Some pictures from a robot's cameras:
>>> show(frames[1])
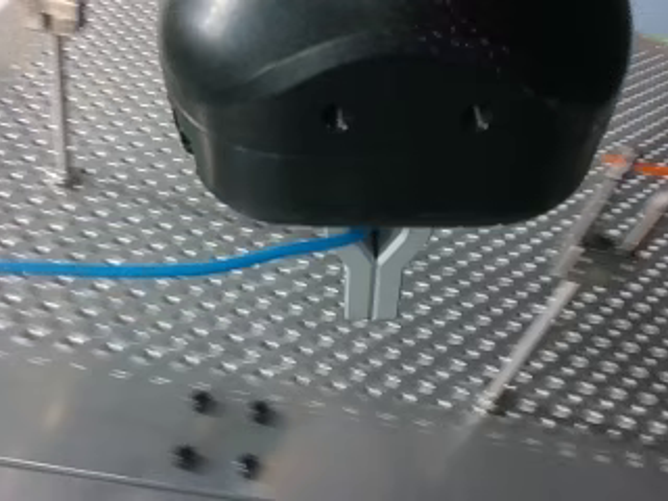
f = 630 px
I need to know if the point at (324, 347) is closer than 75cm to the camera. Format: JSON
{"answer": true}
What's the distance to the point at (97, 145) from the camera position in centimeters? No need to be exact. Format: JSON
{"answer_cm": 45}
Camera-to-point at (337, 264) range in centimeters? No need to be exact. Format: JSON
{"answer_cm": 41}
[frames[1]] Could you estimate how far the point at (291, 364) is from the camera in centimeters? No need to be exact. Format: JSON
{"answer_cm": 35}
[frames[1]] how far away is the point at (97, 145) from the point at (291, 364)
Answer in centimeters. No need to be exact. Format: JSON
{"answer_cm": 22}
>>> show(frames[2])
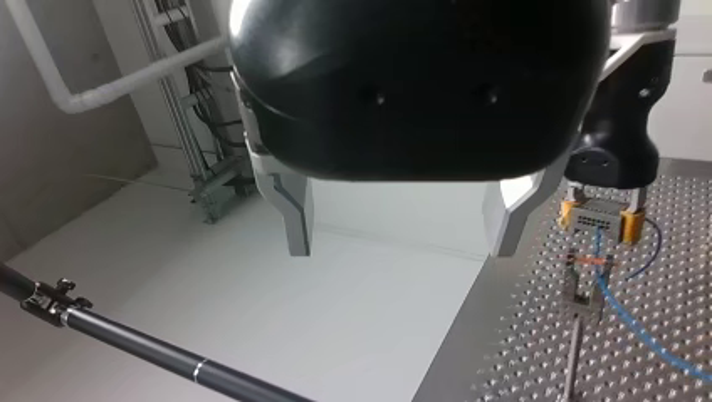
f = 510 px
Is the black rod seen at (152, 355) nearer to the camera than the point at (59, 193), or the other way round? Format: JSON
{"answer": "black rod seen at (152, 355)"}
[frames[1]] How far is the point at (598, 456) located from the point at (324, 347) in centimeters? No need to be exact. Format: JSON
{"answer_cm": 16}
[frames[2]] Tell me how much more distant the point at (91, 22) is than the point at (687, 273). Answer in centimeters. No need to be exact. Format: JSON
{"answer_cm": 163}
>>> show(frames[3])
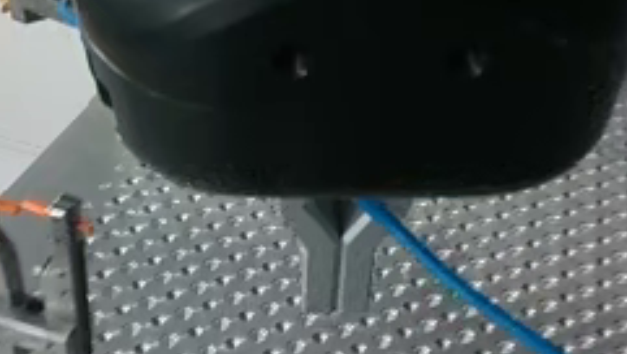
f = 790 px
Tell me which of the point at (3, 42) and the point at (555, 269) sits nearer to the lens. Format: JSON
{"answer": "point at (555, 269)"}
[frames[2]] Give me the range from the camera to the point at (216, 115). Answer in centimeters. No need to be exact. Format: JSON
{"answer_cm": 209}
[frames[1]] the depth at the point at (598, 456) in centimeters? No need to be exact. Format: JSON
{"answer_cm": 35}
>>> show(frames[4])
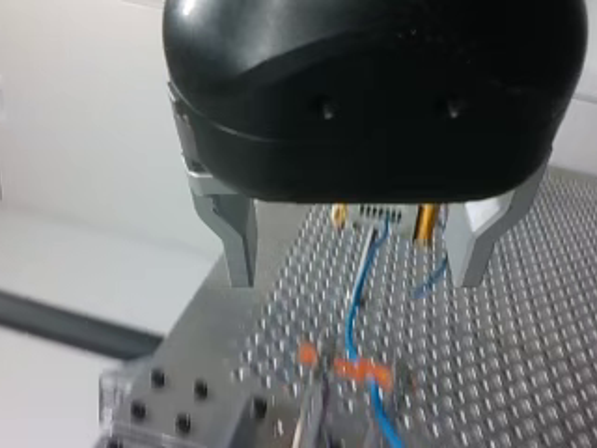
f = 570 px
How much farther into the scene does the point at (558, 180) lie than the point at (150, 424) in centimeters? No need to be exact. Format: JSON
{"answer_cm": 51}
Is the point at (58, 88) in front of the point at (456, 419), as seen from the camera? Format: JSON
{"answer": false}
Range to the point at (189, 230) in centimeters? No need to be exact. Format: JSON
{"answer_cm": 168}
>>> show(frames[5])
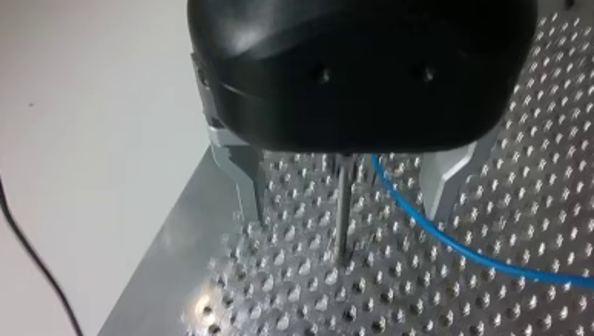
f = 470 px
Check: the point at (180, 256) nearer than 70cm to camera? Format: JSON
{"answer": true}
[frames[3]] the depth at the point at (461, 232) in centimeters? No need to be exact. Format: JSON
{"answer_cm": 48}
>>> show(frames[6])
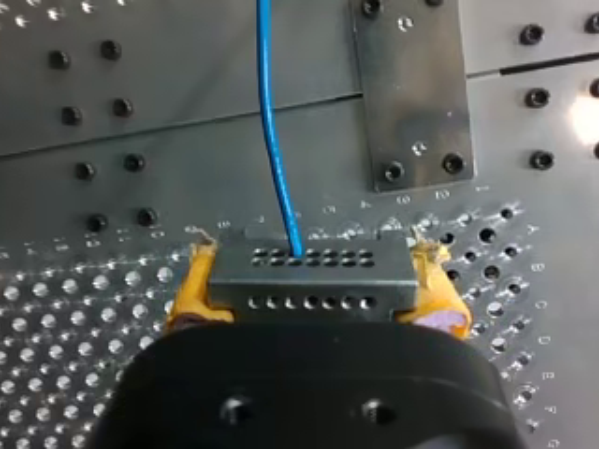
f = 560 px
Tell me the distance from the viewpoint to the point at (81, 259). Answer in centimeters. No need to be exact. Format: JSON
{"answer_cm": 36}
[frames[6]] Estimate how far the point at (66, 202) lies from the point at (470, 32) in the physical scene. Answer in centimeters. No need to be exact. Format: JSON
{"answer_cm": 26}
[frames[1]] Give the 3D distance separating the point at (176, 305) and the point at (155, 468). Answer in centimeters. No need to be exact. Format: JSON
{"answer_cm": 10}
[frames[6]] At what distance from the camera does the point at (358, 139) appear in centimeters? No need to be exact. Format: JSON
{"answer_cm": 32}
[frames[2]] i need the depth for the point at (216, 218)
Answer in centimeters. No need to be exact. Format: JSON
{"answer_cm": 217}
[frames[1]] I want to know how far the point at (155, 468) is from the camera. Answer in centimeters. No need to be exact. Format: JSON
{"answer_cm": 29}
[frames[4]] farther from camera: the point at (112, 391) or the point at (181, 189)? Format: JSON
{"answer": "point at (181, 189)"}
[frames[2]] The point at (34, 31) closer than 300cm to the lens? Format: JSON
{"answer": true}
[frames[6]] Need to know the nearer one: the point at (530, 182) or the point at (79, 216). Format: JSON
{"answer": "point at (530, 182)"}
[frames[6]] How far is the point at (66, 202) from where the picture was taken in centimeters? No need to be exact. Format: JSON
{"answer_cm": 36}
